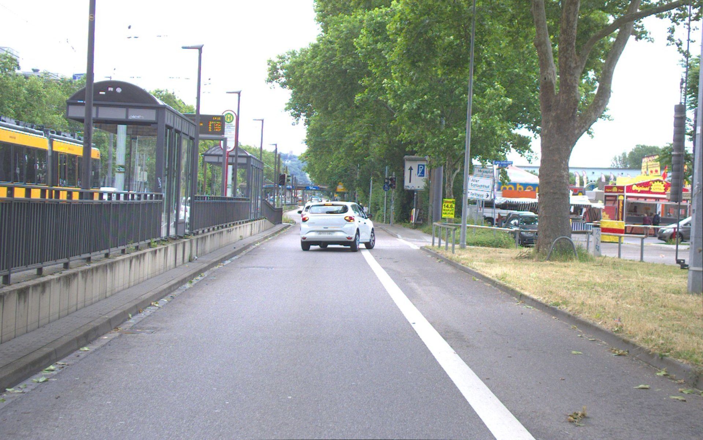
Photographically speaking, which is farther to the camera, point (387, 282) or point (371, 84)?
point (371, 84)

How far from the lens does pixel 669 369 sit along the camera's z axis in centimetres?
1154

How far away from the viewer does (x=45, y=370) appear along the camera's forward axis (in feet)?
34.8

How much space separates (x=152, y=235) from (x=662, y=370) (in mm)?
11450

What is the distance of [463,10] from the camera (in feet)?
130

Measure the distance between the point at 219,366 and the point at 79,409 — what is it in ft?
8.65

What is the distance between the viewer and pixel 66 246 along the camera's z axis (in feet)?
46.7

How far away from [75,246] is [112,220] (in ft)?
7.79

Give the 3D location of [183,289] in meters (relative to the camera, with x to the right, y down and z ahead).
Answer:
(-2.67, 1.18, 20.27)

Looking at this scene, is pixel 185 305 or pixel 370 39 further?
pixel 370 39

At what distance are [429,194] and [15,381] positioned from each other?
66.8 meters

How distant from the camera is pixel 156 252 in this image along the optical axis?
20594 mm

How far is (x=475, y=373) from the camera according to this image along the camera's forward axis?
36.8 ft

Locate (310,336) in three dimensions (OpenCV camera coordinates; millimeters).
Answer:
(-435, 1342, 14106)

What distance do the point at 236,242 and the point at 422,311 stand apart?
20324 millimetres

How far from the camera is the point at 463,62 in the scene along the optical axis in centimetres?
4053

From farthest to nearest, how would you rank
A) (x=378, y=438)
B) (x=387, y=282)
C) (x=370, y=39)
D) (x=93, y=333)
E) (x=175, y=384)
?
1. (x=370, y=39)
2. (x=387, y=282)
3. (x=93, y=333)
4. (x=175, y=384)
5. (x=378, y=438)

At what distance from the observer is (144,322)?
15411mm

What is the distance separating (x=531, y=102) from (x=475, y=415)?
50698 millimetres

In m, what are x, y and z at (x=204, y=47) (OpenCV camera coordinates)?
(-3.56, -4.10, 30.90)

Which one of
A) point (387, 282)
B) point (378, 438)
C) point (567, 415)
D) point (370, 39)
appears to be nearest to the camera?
point (378, 438)

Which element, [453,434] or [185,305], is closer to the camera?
[453,434]

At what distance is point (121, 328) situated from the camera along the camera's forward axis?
1437 cm
